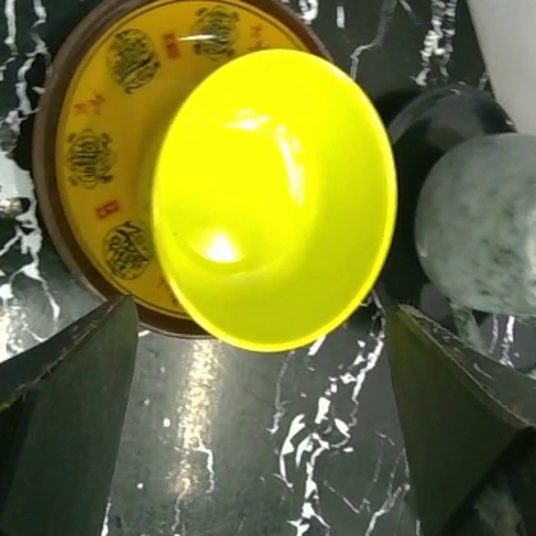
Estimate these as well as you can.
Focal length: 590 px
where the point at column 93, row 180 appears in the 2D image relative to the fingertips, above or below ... above
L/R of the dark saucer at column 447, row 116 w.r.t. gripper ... right
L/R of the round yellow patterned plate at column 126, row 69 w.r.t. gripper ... left
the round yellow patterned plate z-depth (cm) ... 23.3
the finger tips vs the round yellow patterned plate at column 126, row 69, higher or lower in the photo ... lower
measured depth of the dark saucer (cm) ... 33.0
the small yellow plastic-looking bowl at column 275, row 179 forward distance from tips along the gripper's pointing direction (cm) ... 11.4
